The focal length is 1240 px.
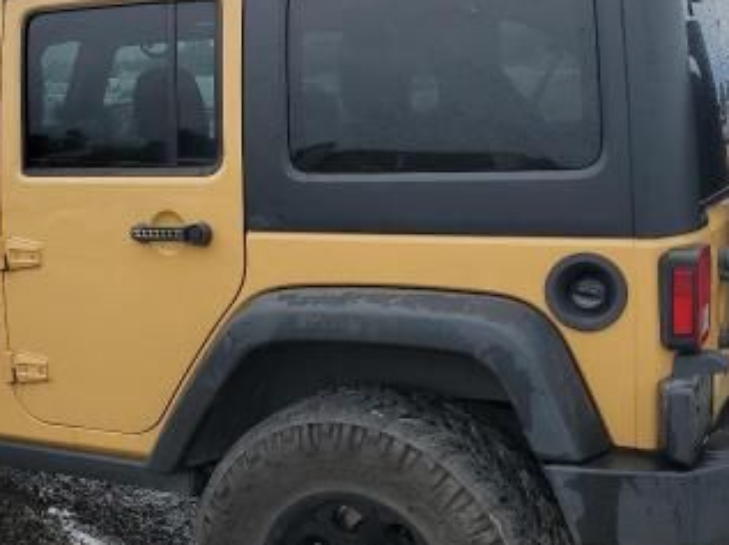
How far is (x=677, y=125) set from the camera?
274 centimetres

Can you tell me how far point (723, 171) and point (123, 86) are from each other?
1575 mm

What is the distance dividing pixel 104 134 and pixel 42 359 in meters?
0.67

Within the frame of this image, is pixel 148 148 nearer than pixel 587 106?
No

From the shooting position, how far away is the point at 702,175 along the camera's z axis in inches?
112

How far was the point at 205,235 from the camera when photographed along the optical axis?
315 centimetres

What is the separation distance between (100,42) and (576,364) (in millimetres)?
1585

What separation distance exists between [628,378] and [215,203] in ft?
3.65

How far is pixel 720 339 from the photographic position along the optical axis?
308 cm

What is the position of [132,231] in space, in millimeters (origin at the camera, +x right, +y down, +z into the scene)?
(-617, -110, 3250)

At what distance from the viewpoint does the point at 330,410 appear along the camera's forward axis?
9.71 feet

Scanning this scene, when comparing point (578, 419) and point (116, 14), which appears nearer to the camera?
point (578, 419)

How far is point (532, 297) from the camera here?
2.82 m

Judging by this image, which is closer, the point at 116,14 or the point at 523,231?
the point at 523,231

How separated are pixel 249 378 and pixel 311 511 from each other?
406 mm

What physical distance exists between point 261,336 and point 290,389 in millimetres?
288

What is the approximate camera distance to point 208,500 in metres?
3.07

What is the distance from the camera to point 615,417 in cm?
281

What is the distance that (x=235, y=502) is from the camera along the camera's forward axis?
9.91 ft

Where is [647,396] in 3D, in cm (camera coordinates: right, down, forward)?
(62, 27, 276)

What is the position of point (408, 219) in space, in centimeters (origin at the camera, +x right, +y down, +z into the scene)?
(10, -12, 293)
